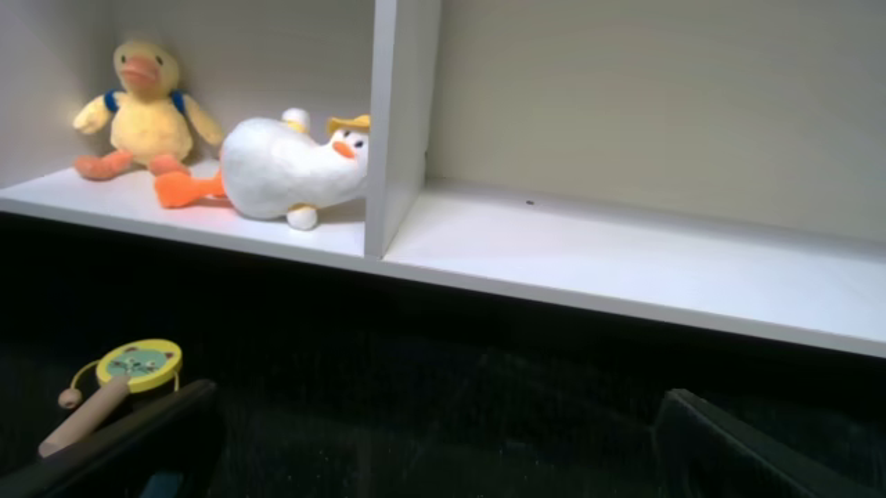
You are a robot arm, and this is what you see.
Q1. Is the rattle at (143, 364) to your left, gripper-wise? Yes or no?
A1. yes

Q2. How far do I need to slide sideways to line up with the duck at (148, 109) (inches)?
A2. Just about 10.5 in left.

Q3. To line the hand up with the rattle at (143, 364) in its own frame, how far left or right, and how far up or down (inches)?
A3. Shift 8.1 in left and 5.4 in down.

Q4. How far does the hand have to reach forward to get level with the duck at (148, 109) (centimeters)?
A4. Approximately 33.5 cm.

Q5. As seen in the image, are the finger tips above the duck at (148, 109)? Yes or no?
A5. No.

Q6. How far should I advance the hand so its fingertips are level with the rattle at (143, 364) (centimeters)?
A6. 15.6 cm along the approach axis.

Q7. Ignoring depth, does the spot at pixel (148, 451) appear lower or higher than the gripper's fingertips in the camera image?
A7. In the camera image, the spot at pixel (148, 451) appears lower than the gripper's fingertips.

